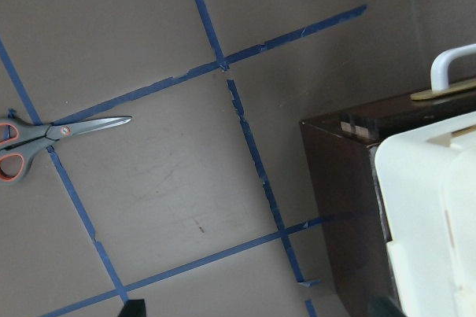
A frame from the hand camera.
For someone standing across from the camera and looking straight back at it, is the scissors to the left or right of the white handle?
right
If the white handle is dragged toward the scissors, which side of the white handle leads, right or left?
left
Moving straight at a fixed speed, which of the scissors or the white handle would take the camera more seconds to touch?
the scissors
